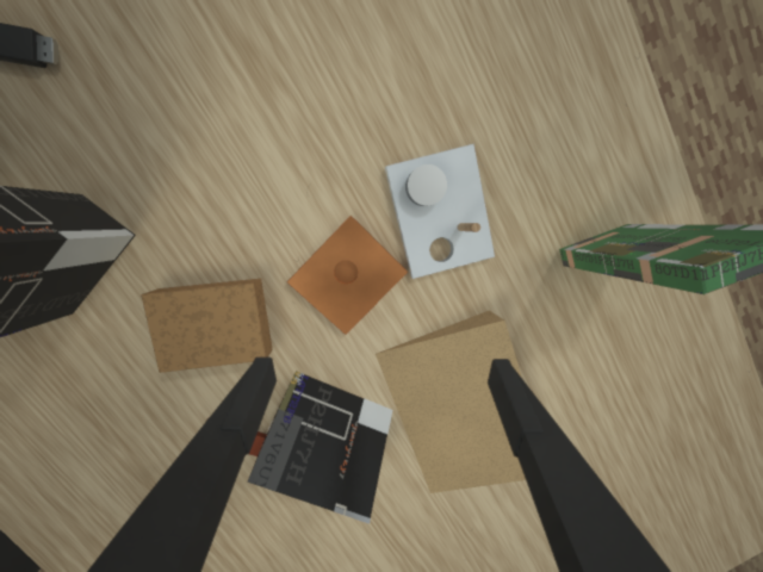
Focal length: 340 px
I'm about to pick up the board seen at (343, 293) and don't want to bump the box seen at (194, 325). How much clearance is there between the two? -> 19 mm
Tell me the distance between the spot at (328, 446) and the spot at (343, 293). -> 110 mm
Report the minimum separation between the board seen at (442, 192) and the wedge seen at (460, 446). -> 42 mm
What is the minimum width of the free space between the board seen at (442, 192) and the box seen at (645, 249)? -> 55 mm
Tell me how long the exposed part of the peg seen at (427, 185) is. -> 11 mm
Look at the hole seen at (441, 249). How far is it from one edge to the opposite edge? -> 18 mm
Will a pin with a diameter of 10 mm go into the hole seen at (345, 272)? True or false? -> true
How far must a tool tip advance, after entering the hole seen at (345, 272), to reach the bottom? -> 5 mm
